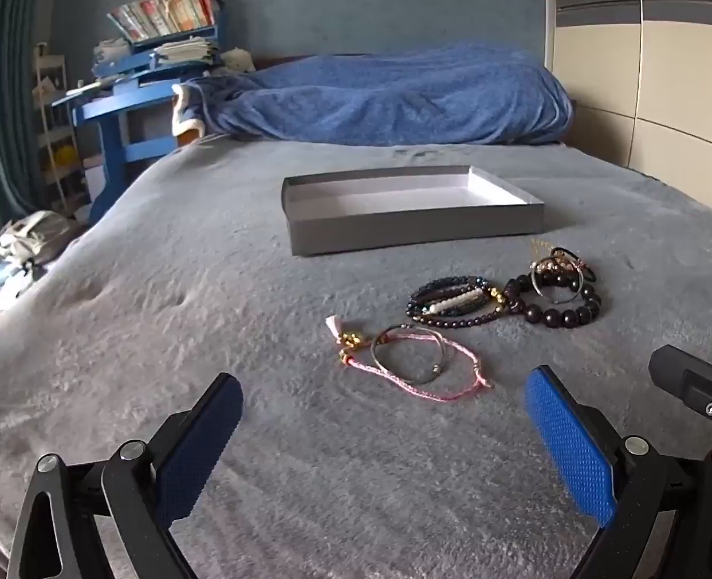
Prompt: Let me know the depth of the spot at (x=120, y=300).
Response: approximately 10.8 in

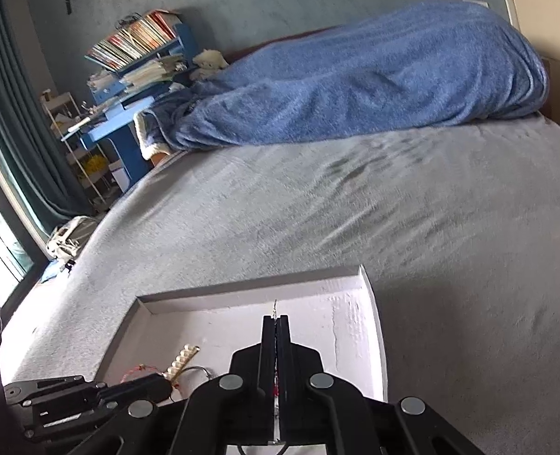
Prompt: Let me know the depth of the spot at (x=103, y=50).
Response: approximately 50.3 in

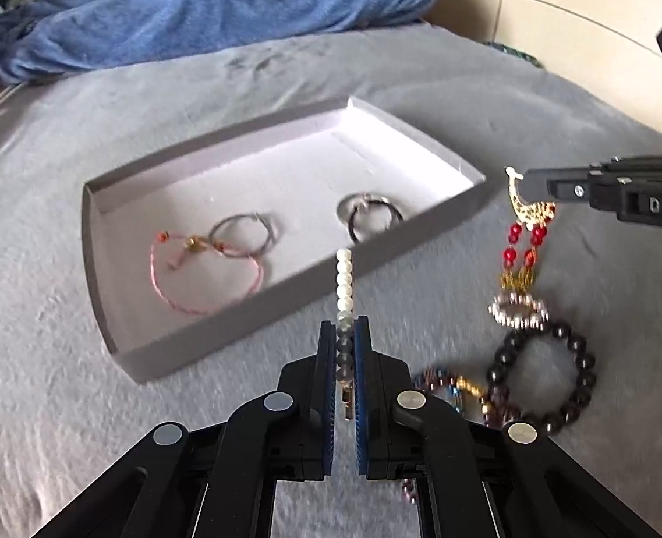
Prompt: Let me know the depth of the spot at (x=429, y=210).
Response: approximately 9.3 in

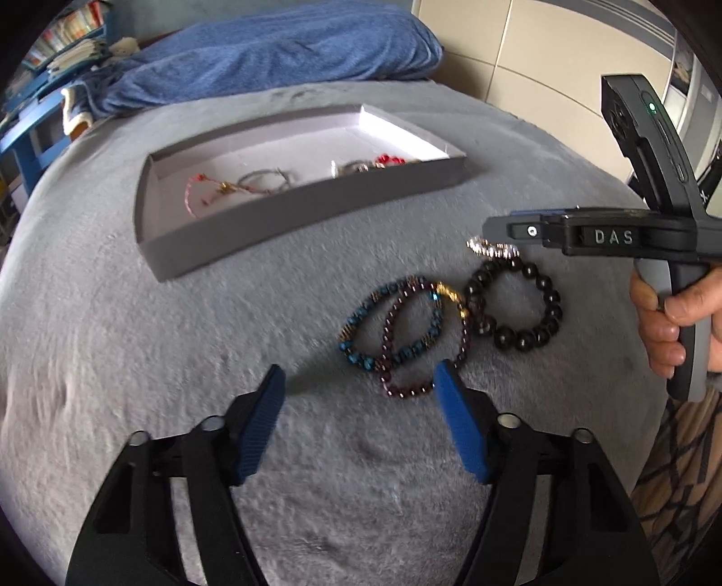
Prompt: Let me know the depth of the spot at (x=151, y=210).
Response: approximately 7.0 in

